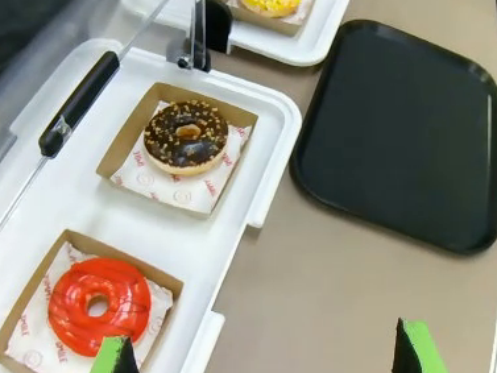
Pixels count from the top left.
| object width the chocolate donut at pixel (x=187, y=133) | 3 in |
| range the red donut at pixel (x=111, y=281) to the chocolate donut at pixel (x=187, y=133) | 7 in |
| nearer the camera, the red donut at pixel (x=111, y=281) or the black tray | The red donut |
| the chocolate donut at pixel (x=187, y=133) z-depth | 20 in |
